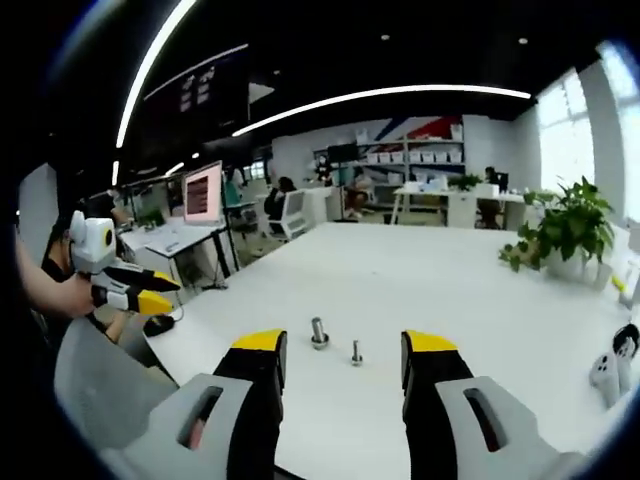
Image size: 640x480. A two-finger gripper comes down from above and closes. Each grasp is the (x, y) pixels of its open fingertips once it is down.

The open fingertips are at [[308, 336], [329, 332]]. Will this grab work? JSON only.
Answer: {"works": true}

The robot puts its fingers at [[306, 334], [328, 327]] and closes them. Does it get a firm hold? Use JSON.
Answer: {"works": true}

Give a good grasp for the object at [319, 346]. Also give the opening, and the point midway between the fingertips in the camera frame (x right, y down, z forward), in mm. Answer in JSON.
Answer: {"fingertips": [[305, 337], [330, 325]], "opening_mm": 56, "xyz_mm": [-35, 177, 374]}

